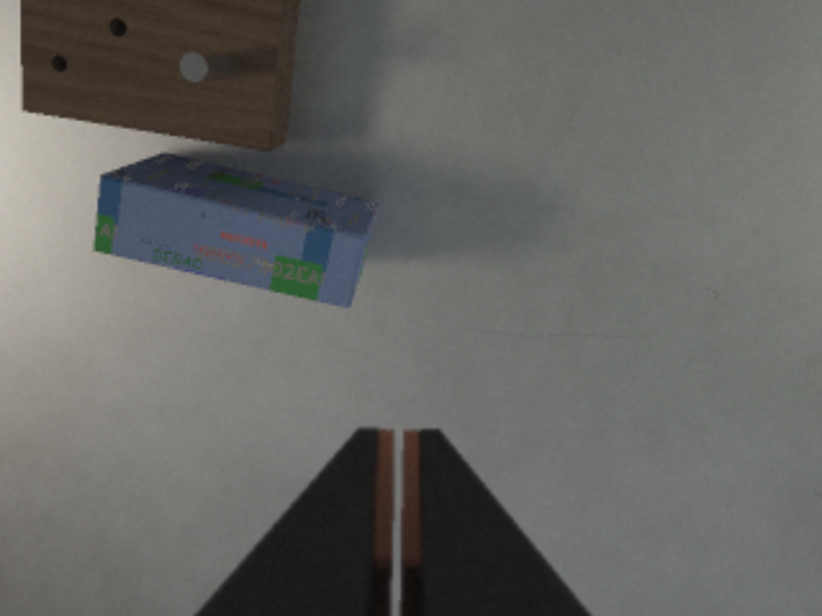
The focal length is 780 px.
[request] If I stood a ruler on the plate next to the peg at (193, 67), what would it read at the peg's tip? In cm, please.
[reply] 3
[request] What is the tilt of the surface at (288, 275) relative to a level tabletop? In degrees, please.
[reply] 0
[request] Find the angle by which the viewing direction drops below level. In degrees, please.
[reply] 72
